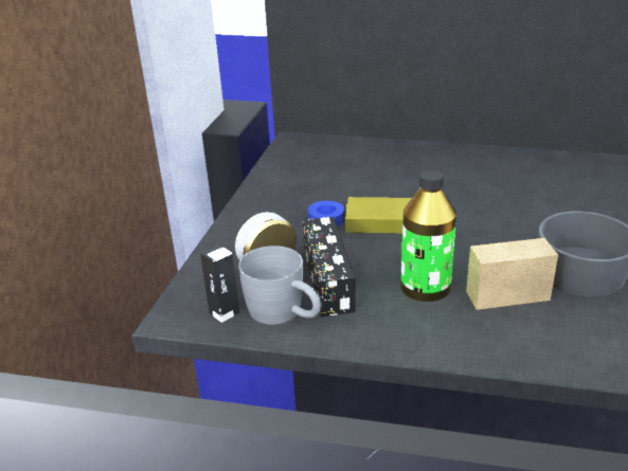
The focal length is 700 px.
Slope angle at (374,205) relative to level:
0 deg
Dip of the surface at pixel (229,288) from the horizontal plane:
90 deg
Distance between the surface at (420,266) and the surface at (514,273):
12 cm
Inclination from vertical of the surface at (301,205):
90 deg
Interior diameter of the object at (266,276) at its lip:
8 cm
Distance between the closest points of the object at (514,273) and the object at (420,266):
2 cm
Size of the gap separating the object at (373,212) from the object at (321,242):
5 cm
